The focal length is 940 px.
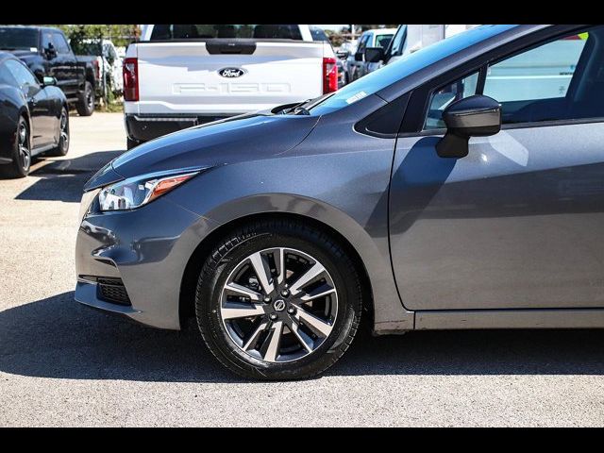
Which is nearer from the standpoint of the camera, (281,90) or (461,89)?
(461,89)

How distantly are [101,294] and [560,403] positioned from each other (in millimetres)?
2196

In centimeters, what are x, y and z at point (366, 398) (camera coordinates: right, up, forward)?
(29, -77, 423)

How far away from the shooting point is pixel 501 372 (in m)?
4.59

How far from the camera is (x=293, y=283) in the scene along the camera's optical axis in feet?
14.4

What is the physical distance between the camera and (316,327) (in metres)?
4.41

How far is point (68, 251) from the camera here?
23.7ft

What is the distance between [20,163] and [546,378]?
7.95 metres

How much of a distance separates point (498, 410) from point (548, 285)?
0.65 meters

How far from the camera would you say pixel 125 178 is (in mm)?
4500

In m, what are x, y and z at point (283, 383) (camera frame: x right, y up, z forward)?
(-0.09, -0.74, 4.44)

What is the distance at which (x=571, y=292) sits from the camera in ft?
14.3

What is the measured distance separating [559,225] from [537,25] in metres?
0.95

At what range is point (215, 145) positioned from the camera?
4441 millimetres

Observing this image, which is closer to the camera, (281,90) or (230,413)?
(230,413)

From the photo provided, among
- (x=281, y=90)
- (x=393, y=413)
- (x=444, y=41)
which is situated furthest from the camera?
(x=281, y=90)

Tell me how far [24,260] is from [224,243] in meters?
3.07

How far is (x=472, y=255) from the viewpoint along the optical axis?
4297mm

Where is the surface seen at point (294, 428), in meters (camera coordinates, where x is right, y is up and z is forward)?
(-0.03, -0.83, 3.89)

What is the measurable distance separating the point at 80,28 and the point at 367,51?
12114 mm

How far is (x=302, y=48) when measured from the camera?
9.10m

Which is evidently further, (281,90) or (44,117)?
(44,117)

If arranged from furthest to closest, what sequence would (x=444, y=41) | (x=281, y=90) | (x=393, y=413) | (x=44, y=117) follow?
(x=44, y=117) > (x=281, y=90) > (x=444, y=41) > (x=393, y=413)
